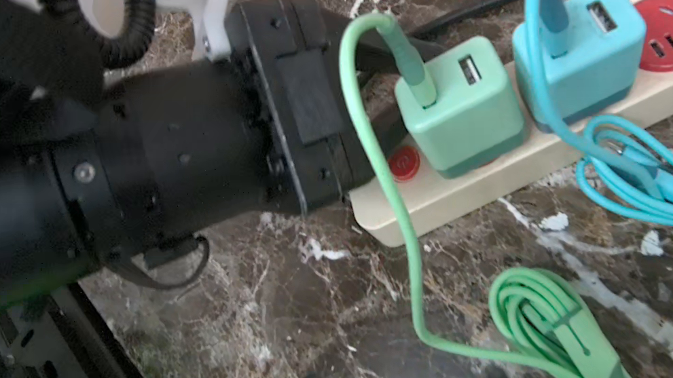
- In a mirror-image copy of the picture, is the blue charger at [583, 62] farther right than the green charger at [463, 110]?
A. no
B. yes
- A. no
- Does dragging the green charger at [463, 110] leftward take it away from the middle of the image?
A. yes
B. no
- B. no
